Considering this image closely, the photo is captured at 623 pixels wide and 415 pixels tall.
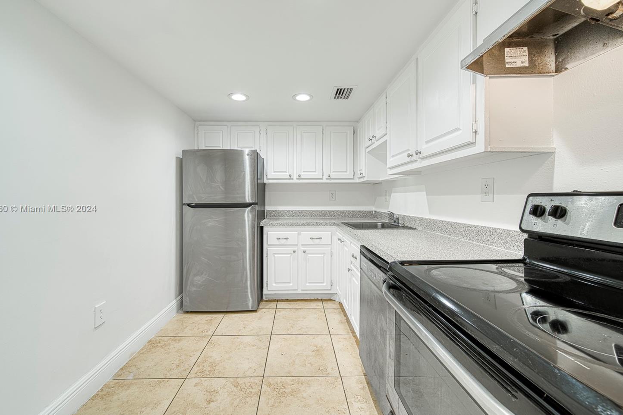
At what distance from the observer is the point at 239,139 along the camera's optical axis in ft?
10.3

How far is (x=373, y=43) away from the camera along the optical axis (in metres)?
1.64

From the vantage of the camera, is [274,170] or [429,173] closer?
[429,173]

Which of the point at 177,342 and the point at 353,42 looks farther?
the point at 177,342

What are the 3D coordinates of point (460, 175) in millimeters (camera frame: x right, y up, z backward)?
(960, 207, -1700)

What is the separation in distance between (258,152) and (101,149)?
5.10ft

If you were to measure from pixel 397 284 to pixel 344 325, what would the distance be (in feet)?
5.27

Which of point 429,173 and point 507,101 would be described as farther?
point 429,173

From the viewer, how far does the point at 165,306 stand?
2.43 m

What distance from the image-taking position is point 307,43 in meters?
1.63

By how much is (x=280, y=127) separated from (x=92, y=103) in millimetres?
1913

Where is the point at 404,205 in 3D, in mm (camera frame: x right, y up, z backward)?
(905, 23, -2561)

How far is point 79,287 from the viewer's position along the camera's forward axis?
147cm

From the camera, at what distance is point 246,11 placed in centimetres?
134

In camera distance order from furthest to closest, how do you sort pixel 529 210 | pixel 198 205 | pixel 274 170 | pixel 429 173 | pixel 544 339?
pixel 274 170 → pixel 198 205 → pixel 429 173 → pixel 529 210 → pixel 544 339

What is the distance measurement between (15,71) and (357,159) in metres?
2.84

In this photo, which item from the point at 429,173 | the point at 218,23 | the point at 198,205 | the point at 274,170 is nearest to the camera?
the point at 218,23

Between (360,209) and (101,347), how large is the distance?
9.60ft

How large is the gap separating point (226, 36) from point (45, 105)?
3.37 feet

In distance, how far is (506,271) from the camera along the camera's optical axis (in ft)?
3.10

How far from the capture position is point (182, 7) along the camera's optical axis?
4.31 ft

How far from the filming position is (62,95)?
54.3 inches

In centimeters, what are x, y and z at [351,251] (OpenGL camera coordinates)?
(32, -35, -210)
